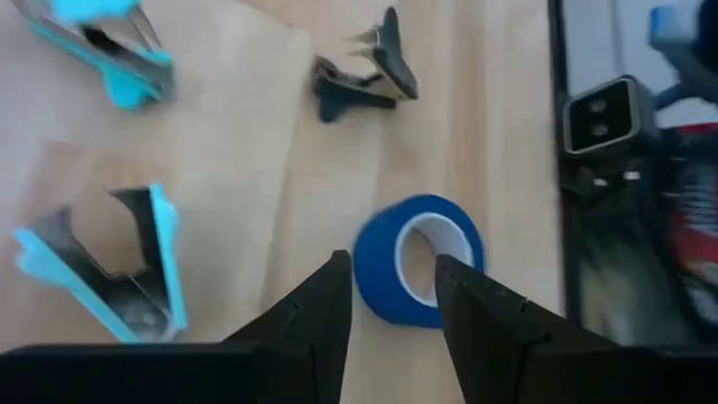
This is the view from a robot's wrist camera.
Are my finger tips less than 8 centimeters off from the blue tape roll at (419, 260)? Return a boolean.
false
